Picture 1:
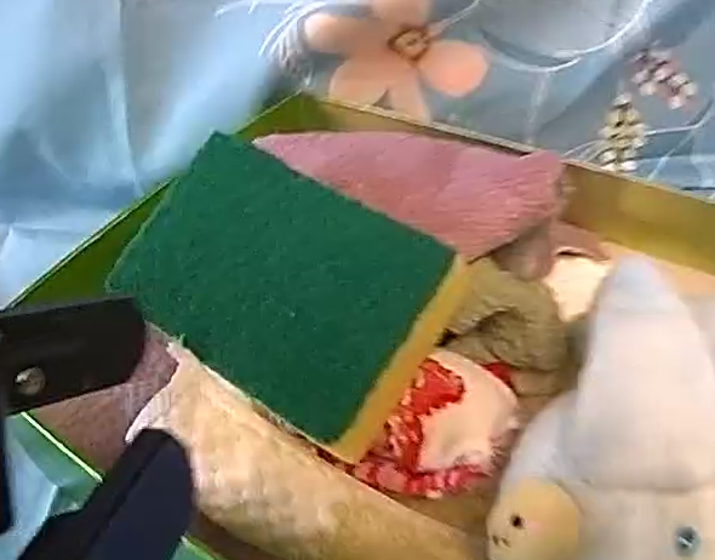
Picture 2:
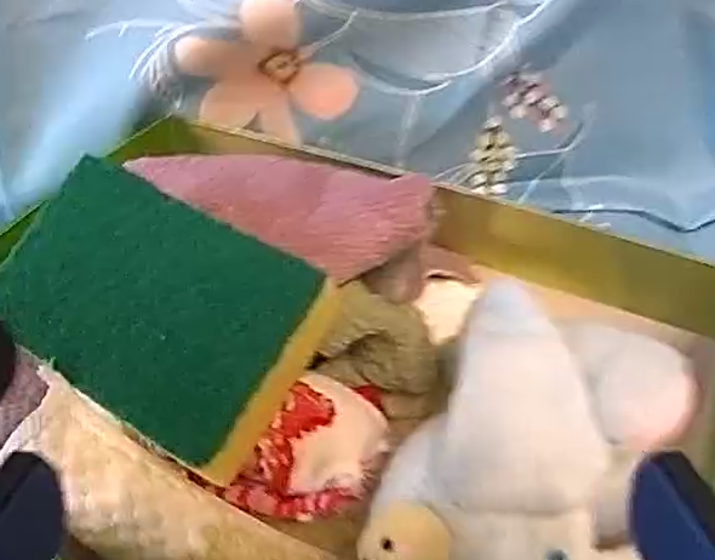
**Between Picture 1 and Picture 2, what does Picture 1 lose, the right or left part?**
Right.

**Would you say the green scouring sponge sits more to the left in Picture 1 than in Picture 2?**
No.

